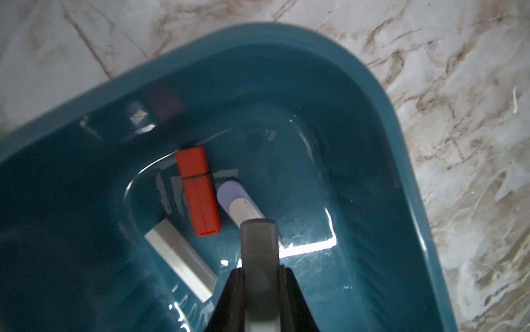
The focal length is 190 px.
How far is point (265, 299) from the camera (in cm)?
8.4
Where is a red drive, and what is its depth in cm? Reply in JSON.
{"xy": [198, 192], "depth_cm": 11.7}
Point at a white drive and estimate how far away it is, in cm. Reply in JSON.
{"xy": [181, 259], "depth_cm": 11.9}
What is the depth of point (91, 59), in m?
0.113
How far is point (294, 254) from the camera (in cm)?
13.4
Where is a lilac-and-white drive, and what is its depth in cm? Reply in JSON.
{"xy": [238, 201], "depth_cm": 11.9}
